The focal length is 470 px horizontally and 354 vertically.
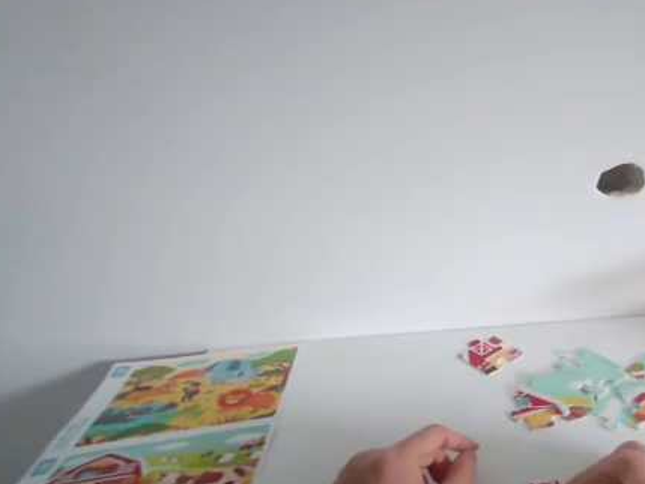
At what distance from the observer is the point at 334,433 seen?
1.329 ft

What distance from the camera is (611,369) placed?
0.37 meters

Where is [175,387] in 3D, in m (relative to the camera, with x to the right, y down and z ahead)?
(-0.125, 0.181, 0.524)

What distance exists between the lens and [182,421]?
47.2 cm

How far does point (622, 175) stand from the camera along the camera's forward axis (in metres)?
0.36

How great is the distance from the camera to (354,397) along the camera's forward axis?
445 mm

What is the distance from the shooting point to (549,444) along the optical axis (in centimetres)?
32.5

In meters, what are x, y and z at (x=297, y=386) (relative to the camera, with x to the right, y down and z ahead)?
(-0.020, 0.177, 0.476)

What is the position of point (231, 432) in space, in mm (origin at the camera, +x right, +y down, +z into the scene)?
(-68, 208, 443)

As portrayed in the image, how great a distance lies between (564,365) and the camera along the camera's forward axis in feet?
1.29

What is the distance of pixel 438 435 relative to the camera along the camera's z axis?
306 millimetres

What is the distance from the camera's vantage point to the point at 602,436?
31.1 centimetres
